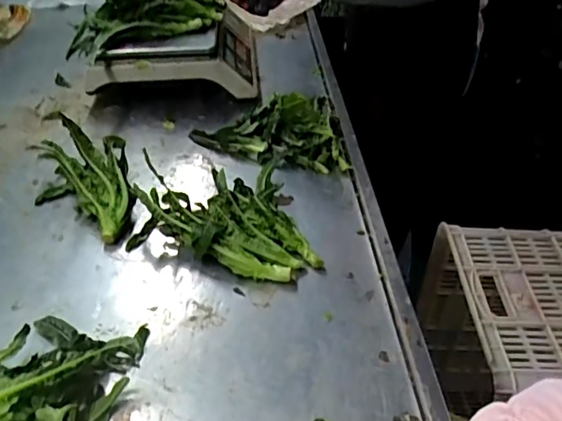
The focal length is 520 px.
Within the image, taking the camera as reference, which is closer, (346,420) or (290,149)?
(346,420)

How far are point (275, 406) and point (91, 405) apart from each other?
0.181 meters

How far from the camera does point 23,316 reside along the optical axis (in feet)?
2.004

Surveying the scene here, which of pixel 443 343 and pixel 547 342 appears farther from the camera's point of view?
pixel 443 343

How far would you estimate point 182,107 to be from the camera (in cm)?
96.3

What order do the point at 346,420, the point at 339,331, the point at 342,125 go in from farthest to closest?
1. the point at 342,125
2. the point at 339,331
3. the point at 346,420

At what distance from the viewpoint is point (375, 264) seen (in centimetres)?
66.7

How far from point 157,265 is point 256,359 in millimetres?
234

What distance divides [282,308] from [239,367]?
0.297 ft

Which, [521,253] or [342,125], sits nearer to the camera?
[342,125]

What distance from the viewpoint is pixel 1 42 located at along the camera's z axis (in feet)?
4.127

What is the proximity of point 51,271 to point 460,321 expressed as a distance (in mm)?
961

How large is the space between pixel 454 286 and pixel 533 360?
0.368 metres

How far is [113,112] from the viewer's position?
969 mm

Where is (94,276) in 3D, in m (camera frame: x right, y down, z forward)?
(-0.234, 0.083, 0.656)

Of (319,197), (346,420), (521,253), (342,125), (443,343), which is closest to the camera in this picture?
(346,420)

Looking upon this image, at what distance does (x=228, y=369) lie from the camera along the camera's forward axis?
1.833ft

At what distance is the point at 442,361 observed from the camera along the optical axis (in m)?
1.394

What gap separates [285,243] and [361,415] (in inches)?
9.46

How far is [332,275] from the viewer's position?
0.655m

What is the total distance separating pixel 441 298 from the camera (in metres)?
1.212

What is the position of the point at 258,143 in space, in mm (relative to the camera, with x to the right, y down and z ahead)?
(-36, -108, 841)

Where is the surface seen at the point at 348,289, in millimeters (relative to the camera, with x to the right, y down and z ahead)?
(83, 96, 637)
